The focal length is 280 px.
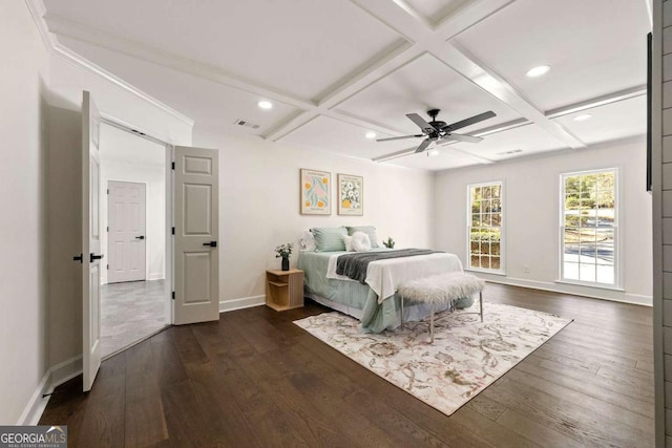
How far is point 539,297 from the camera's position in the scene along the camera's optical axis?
4.73m

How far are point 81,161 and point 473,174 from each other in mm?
6652

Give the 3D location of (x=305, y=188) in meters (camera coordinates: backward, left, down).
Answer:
(-4.88, 0.53, -0.61)

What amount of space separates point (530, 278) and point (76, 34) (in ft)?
23.1

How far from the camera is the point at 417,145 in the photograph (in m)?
4.81

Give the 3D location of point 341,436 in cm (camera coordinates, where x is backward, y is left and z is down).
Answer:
(-162, -3, 122)

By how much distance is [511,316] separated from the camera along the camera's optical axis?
372 cm

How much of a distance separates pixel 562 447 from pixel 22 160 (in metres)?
3.51

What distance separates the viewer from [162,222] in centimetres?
641

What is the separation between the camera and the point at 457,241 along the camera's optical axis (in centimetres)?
677

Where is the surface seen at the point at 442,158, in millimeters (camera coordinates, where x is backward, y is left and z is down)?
(-5785, -2176, -1329)

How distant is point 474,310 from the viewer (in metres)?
3.99

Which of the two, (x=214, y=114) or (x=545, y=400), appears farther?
(x=214, y=114)

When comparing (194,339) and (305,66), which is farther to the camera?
(194,339)

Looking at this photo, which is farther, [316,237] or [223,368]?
[316,237]

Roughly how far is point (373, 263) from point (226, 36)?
2503 millimetres

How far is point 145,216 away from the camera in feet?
20.3

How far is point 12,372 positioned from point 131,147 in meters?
4.57

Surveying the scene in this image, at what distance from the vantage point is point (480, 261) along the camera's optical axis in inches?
250

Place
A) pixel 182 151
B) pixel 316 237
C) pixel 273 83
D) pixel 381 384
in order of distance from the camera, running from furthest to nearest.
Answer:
pixel 316 237
pixel 182 151
pixel 273 83
pixel 381 384

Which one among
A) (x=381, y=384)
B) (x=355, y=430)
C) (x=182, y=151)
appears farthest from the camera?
(x=182, y=151)

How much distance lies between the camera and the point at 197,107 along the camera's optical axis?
3.25 metres

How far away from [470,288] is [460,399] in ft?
5.01
